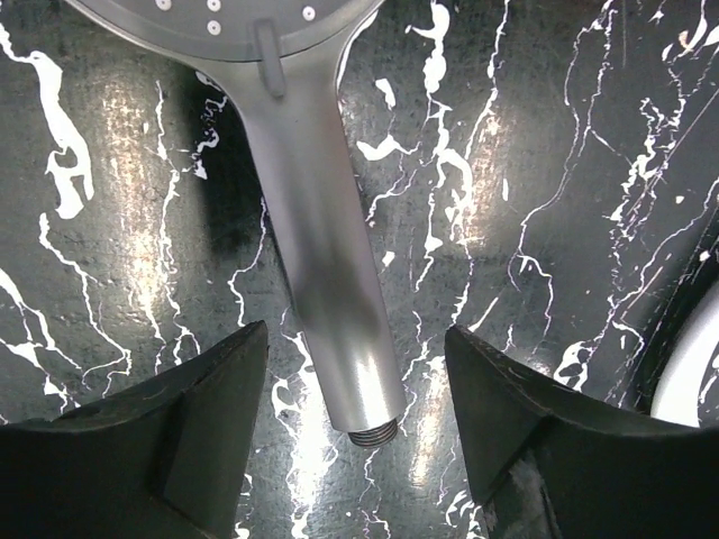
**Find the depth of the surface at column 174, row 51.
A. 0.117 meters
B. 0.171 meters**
A

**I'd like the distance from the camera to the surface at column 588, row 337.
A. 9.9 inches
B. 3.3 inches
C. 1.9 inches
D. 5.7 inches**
A

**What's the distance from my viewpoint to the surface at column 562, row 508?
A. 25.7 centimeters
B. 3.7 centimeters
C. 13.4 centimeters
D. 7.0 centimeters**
D

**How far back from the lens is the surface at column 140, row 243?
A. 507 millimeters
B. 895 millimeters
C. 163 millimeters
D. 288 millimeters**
C

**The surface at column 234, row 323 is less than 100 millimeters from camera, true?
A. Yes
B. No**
B

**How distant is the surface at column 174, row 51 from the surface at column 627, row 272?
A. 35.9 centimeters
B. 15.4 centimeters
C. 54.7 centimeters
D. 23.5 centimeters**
D

